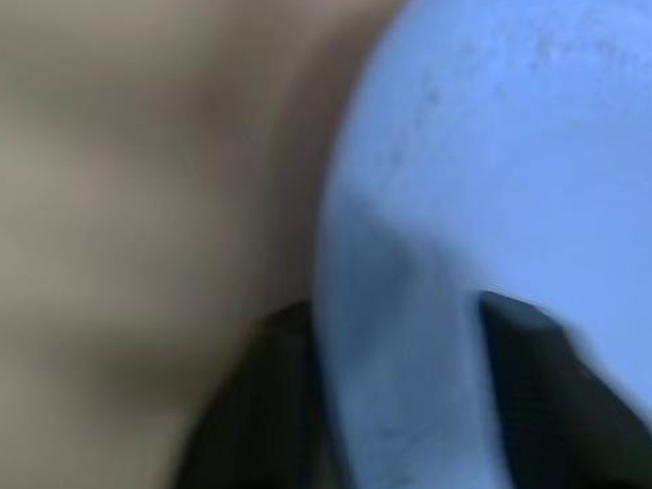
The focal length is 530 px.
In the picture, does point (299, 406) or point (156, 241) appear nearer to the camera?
point (299, 406)

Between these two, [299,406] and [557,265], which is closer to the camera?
[299,406]

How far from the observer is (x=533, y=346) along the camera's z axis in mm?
75

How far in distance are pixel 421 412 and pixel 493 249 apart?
4.1 cm

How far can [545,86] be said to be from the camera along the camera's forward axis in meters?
0.134

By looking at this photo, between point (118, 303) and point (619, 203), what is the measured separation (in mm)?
129

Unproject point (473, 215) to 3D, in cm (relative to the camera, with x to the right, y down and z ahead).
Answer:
(3.3, -0.6, 11.7)

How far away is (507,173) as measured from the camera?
125 millimetres

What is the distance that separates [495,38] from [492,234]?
4.6 cm

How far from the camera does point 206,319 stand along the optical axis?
0.102m

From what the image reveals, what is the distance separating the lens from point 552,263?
0.124 metres

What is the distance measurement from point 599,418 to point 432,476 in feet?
0.134

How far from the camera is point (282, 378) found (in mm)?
71

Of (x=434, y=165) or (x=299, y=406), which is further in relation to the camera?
(x=434, y=165)

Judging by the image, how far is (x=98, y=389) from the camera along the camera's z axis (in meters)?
0.095

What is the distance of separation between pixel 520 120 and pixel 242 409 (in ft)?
0.326

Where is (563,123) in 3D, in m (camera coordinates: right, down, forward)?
(0.061, -0.031, 0.136)

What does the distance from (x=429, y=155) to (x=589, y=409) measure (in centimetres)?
6.4

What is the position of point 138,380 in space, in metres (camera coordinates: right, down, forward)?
(-0.034, 0.025, 0.097)

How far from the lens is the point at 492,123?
0.125 m

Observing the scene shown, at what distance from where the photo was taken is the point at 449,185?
0.380 ft
